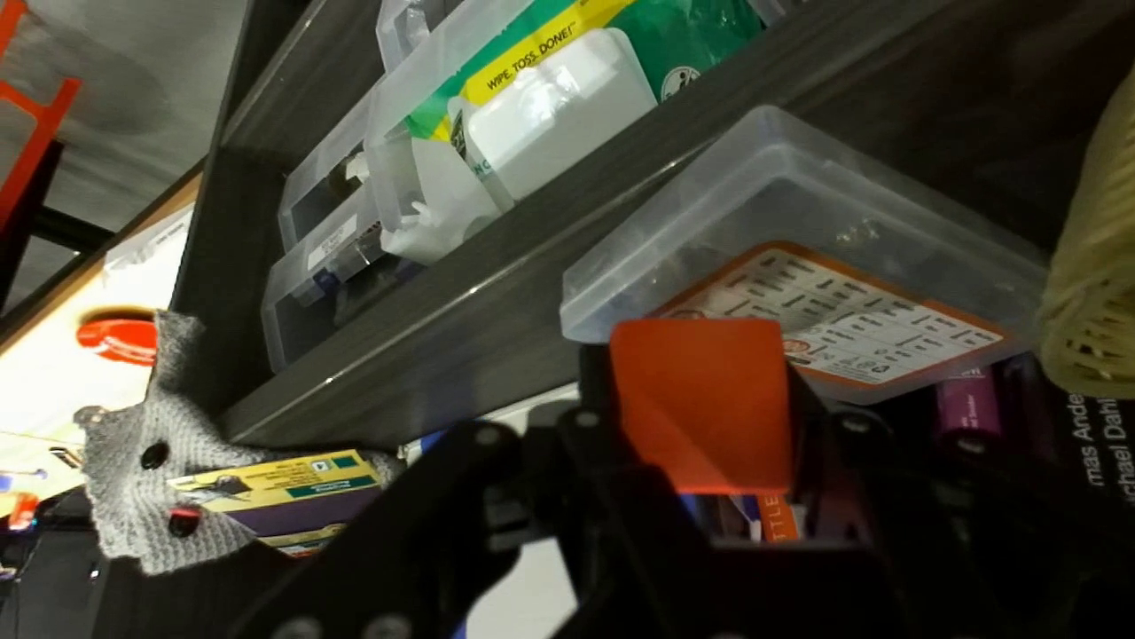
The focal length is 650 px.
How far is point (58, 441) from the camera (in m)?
1.76
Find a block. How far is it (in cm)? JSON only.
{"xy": [705, 405], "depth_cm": 14.1}
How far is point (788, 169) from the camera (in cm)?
15.7
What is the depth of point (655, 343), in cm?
14.7
